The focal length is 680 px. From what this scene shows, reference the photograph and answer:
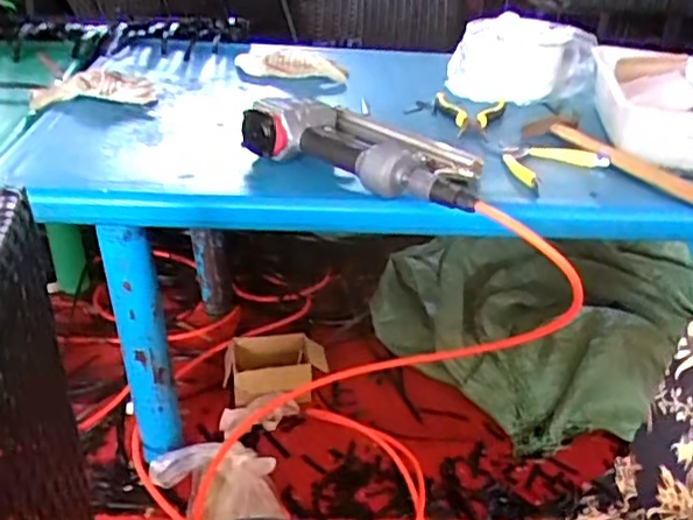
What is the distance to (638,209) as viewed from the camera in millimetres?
761

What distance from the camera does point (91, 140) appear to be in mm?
884

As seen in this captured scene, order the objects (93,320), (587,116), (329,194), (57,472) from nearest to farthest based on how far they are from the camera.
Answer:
(57,472), (329,194), (587,116), (93,320)

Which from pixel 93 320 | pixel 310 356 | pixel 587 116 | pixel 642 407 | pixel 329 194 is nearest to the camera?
pixel 329 194

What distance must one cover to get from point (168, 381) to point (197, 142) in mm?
341

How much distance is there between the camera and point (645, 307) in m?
1.147

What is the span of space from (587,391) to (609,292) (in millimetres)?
187

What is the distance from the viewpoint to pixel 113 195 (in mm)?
750

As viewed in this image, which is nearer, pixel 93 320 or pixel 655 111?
pixel 655 111

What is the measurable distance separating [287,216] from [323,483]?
503 millimetres

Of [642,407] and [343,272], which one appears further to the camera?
[343,272]

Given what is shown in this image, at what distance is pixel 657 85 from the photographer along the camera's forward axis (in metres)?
0.945

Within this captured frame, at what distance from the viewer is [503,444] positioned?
43.99 inches

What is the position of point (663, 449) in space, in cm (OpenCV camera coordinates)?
(12.3, 7.3, 26.2)

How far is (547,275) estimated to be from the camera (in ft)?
4.142

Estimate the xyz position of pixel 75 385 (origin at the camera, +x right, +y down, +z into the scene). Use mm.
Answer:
(-481, 222, 1224)

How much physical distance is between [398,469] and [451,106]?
1.845 ft

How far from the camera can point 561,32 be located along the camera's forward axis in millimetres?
990

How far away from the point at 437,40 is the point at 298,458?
1319mm

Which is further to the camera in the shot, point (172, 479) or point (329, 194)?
point (172, 479)

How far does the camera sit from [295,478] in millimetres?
1069

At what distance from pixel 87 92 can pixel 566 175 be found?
68.1 centimetres

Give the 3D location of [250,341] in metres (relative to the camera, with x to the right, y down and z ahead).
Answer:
(-0.171, 0.145, 1.230)
